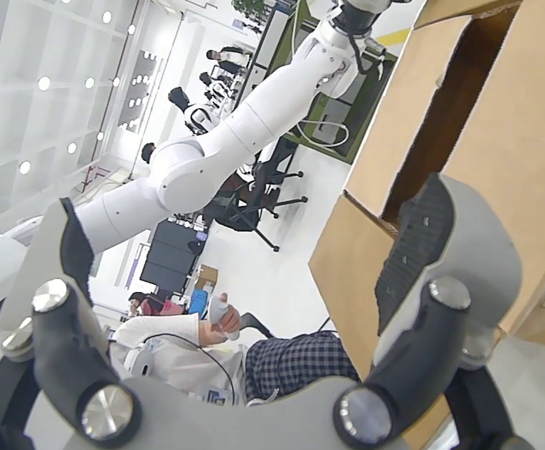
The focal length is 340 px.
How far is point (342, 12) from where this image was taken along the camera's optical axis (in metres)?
0.445

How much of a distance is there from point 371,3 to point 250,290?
10.142 ft

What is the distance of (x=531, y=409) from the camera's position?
33.8 cm

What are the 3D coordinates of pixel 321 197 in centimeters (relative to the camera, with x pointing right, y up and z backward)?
(34.0, 20.3, -254.6)

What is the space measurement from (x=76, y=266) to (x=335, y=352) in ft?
3.115

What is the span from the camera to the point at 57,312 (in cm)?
7.3

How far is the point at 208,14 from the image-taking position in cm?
593.4

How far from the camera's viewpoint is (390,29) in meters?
2.216

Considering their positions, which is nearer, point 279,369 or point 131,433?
point 131,433

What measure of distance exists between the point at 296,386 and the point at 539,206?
2.980ft

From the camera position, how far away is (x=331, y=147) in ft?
6.790

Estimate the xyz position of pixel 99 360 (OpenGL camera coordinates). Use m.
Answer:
(-0.036, -0.028, -0.070)

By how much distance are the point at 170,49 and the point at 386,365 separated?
7306mm

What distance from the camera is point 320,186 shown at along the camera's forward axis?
261.4 cm

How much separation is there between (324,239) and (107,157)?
7.240m

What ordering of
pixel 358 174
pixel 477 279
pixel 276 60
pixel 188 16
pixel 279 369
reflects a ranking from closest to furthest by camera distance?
pixel 477 279, pixel 358 174, pixel 279 369, pixel 276 60, pixel 188 16

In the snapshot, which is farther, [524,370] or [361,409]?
[524,370]

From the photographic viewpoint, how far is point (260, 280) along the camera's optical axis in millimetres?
3161

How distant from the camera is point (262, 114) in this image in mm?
525

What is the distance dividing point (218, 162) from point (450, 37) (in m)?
0.353

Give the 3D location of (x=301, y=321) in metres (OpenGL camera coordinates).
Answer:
(0.161, -0.594, -2.204)

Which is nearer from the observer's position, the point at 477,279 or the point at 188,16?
the point at 477,279

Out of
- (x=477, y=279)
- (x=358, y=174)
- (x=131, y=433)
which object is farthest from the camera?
(x=358, y=174)
